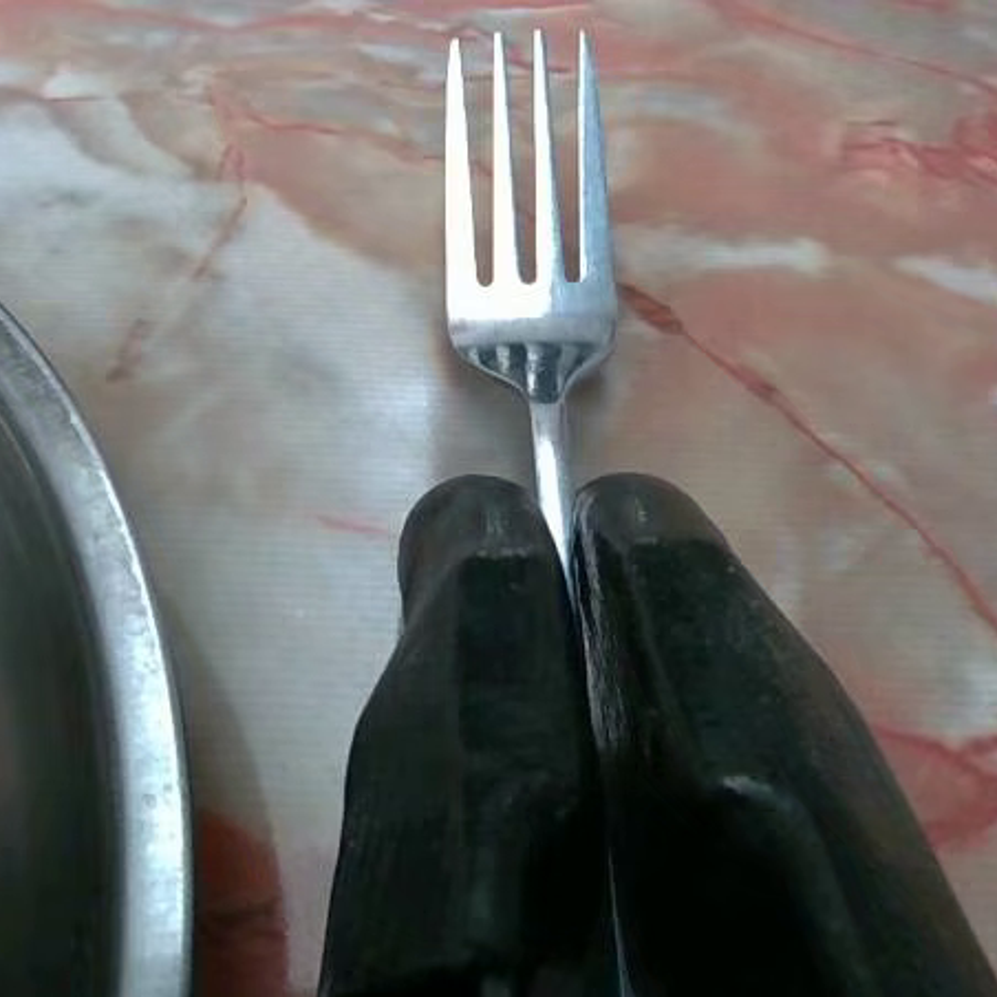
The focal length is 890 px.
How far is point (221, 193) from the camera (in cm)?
15.4
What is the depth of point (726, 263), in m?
0.148
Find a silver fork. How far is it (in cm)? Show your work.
Pixel: (539, 331)
Edges: (446, 301), (616, 301)
Apparent size = 616 - 446 = 170 px
Physical size: about 2.6 cm
Distance = focal length * physical size / apparent size = 890 * 2.6 / 170 = 13.6 cm
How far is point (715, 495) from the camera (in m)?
0.124
